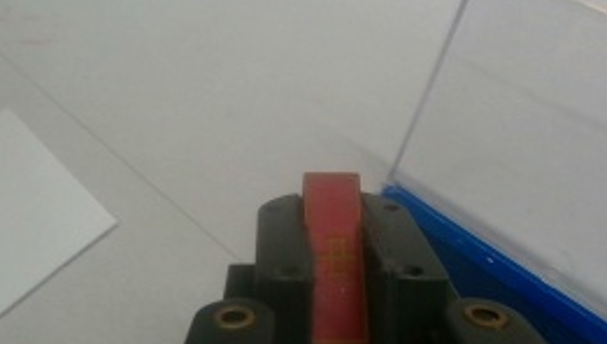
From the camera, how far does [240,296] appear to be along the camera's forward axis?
0.079 meters

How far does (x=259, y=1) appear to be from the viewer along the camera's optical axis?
306 millimetres

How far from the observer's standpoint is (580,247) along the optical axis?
19.9cm

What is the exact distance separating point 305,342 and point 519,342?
0.030 metres

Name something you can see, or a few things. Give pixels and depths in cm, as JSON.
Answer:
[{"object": "small red block", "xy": [333, 263], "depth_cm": 9.2}, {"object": "blue case", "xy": [568, 326], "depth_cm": 16.6}]

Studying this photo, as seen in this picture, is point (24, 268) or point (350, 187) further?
point (24, 268)

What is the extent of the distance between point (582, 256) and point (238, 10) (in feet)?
0.724

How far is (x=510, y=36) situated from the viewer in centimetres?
27.5

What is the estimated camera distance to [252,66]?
0.893ft

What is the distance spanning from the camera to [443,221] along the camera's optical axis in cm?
18.8

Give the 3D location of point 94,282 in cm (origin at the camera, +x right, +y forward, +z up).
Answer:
(-8.5, 19.9, -4.5)

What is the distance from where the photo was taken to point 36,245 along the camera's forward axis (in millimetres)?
211

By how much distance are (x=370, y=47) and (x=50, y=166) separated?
173 millimetres

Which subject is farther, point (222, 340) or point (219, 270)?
point (219, 270)

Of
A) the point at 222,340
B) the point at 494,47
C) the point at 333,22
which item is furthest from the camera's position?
the point at 333,22

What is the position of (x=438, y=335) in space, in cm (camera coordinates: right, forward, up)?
(1.9, 7.1, -2.3)

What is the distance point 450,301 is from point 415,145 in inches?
6.47

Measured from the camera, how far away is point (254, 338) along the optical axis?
0.214ft
